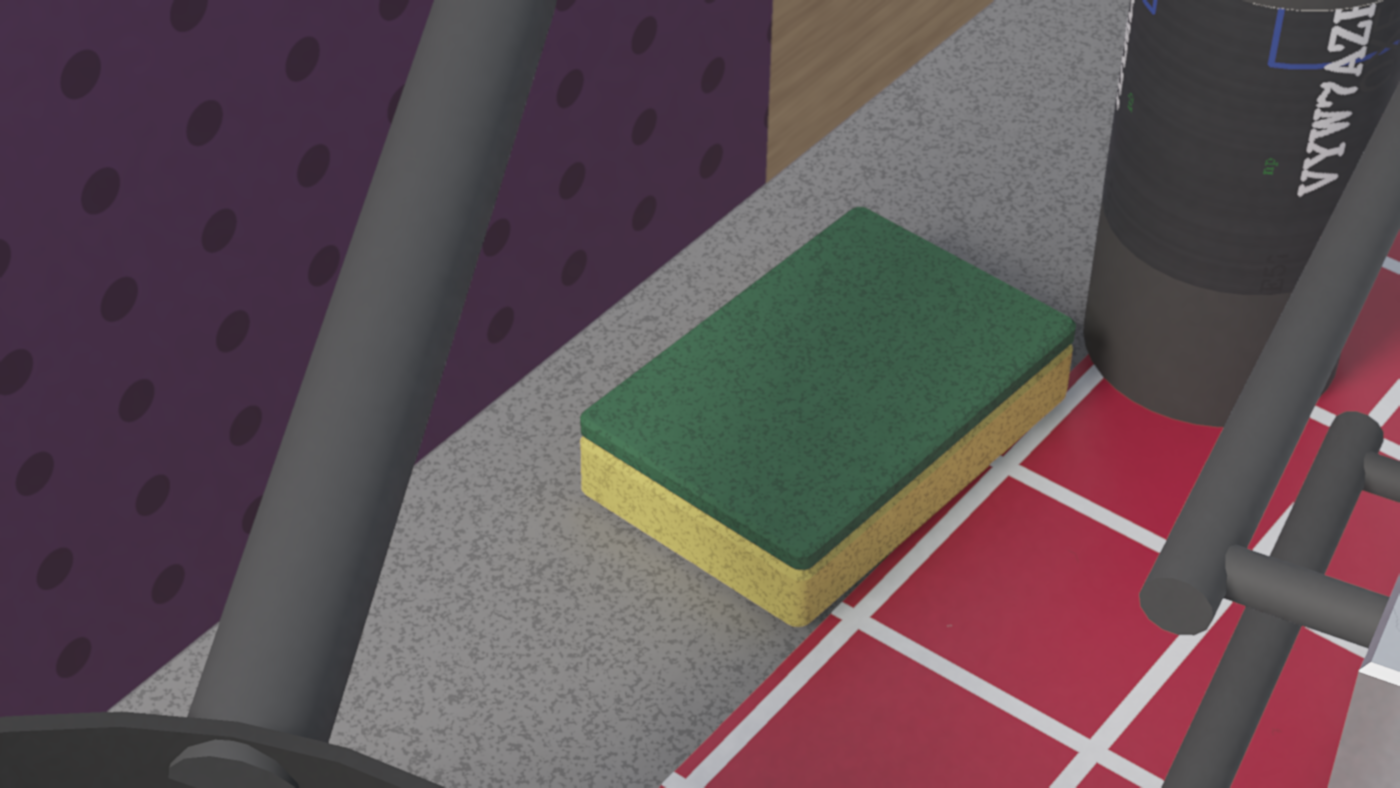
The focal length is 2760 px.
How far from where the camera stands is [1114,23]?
743mm

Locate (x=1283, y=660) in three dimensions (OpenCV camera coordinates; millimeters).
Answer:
(107, 49, 505)

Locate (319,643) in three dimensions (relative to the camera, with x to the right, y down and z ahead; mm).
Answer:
(-58, 38, 422)

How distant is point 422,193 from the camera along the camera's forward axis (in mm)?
472

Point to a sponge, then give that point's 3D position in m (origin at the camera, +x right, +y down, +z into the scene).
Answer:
(825, 412), at (0.027, 0.004, 0.594)

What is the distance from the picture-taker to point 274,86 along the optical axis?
0.97 meters

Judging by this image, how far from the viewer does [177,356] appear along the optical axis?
0.99m

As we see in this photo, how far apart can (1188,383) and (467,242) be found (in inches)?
8.34

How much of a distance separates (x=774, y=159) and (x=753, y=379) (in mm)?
1578

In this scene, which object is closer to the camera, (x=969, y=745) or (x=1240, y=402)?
(x=1240, y=402)

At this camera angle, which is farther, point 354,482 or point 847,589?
point 847,589

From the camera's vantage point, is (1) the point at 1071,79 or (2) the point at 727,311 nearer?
(2) the point at 727,311

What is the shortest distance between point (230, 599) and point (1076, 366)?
0.883ft

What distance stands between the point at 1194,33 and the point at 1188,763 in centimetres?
16.1

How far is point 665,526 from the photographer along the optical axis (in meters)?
0.59

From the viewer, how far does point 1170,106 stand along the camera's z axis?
0.58m

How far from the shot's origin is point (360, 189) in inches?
40.87

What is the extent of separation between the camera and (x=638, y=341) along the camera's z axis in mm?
647
